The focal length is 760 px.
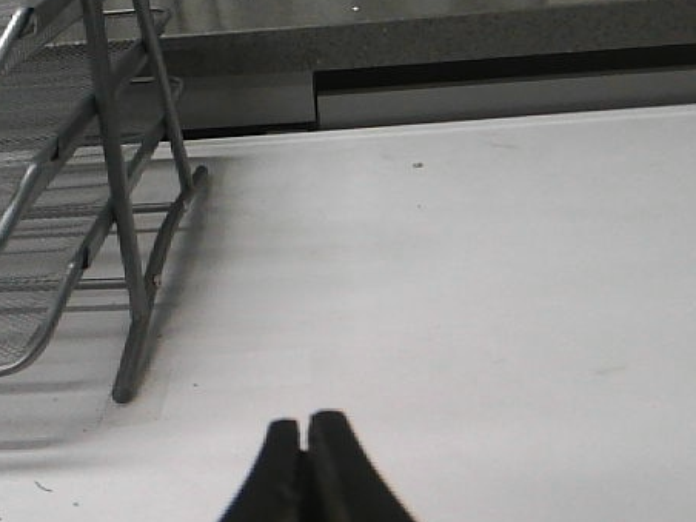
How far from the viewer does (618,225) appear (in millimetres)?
514

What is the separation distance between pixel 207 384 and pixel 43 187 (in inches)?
5.12

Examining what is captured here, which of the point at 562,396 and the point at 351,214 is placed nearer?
the point at 562,396

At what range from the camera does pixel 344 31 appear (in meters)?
0.639

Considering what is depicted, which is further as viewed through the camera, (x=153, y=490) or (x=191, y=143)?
(x=191, y=143)

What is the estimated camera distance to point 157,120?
53.2 centimetres

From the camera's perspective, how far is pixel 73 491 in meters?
0.333

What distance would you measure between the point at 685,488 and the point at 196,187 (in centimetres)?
39.6

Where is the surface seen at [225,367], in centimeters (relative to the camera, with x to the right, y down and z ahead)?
(-6.6, 5.7, 40.5)

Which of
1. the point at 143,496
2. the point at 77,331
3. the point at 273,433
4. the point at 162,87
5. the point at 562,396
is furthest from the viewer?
the point at 162,87

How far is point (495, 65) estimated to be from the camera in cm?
67.6

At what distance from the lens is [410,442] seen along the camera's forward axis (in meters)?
0.351

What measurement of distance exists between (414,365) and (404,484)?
81 mm

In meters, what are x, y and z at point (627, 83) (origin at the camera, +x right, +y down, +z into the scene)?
(0.240, -0.152, 0.676)

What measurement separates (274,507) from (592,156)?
0.570m

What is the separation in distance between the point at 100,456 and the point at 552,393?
0.715ft

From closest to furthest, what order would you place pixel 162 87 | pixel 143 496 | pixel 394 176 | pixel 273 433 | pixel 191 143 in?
pixel 273 433
pixel 143 496
pixel 162 87
pixel 394 176
pixel 191 143

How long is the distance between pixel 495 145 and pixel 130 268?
1.128ft

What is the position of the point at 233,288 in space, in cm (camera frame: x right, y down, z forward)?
(-7.2, 1.7, 47.0)

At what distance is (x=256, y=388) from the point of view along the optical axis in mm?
388

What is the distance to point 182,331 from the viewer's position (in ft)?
1.422

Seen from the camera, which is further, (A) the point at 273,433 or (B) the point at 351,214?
(B) the point at 351,214

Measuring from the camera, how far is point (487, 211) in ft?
1.773
